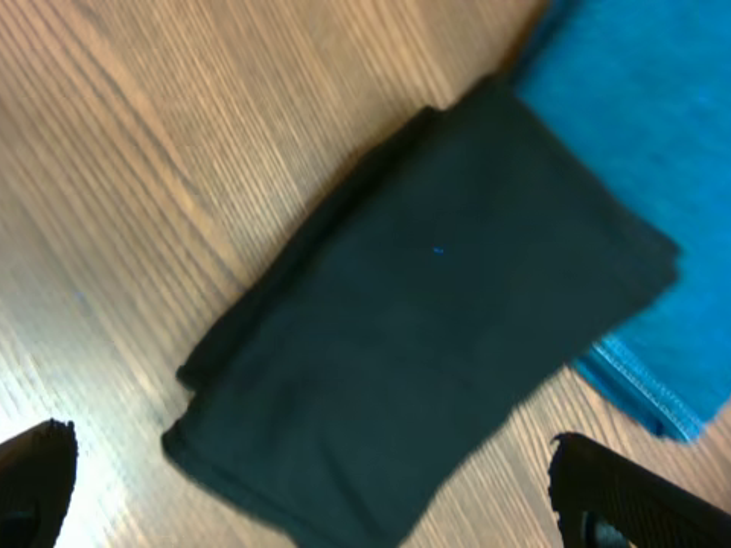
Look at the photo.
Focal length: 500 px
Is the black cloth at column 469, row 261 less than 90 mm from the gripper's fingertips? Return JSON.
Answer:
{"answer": false}
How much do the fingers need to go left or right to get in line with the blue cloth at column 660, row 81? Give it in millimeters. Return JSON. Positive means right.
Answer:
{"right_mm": 191}
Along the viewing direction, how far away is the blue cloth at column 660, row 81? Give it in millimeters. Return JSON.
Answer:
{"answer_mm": 268}
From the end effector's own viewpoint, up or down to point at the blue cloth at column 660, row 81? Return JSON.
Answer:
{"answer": "up"}
